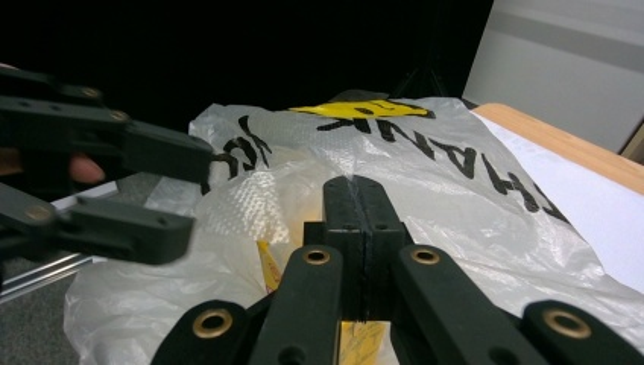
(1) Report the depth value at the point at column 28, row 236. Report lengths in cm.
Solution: Approx. 10.3 centimetres
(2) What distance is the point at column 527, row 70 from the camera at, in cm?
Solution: Approx. 131.3 centimetres
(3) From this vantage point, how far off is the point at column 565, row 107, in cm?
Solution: Approx. 125.6 centimetres
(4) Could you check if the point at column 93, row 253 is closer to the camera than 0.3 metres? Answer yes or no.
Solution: Yes
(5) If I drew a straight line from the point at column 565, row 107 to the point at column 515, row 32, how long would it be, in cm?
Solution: Approx. 34.9 centimetres
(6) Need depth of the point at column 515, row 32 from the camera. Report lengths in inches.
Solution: Approx. 50.8 inches
